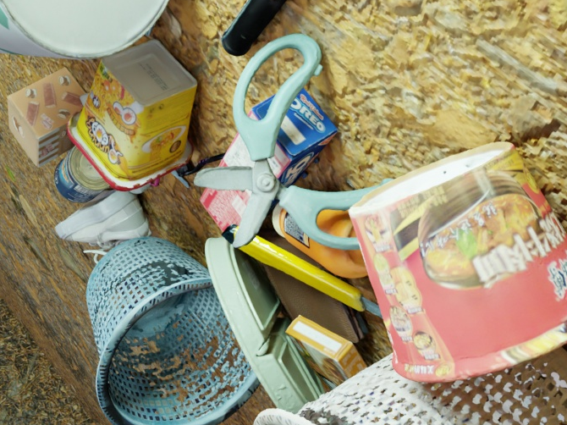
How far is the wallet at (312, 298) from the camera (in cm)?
77.9
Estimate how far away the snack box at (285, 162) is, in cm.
71.0
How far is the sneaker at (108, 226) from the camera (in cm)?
117.3
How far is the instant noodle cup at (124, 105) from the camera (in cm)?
81.5
